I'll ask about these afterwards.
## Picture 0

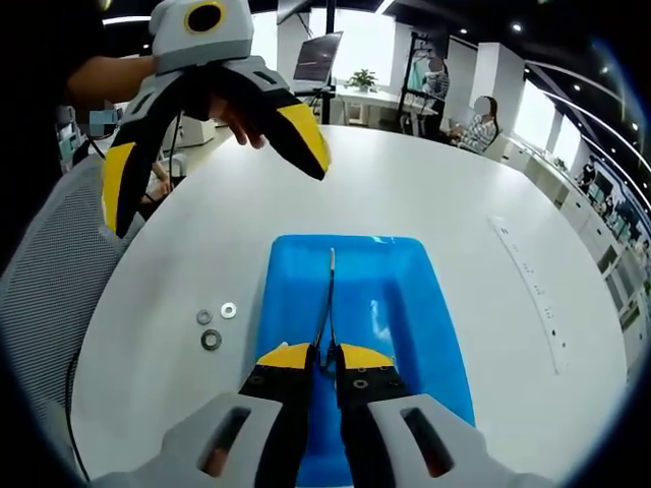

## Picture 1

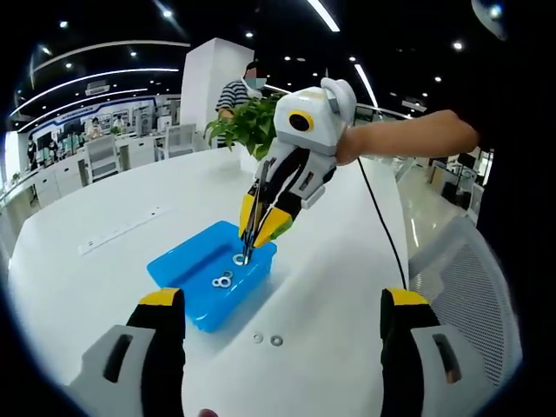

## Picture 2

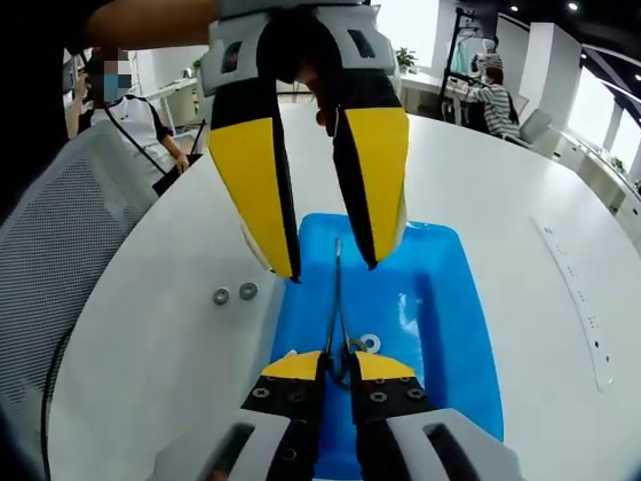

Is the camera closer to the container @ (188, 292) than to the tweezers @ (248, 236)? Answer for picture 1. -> nope
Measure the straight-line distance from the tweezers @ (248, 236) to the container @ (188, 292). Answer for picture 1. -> about 14.8 cm
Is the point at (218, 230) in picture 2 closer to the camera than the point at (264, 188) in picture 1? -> nope
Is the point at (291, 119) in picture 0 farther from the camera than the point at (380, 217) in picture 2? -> yep
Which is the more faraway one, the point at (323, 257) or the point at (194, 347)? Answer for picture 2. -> the point at (323, 257)
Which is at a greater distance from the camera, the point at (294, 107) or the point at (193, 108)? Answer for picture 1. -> the point at (193, 108)
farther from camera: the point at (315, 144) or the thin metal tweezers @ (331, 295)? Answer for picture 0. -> the thin metal tweezers @ (331, 295)
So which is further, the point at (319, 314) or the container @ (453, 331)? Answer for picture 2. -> the point at (319, 314)
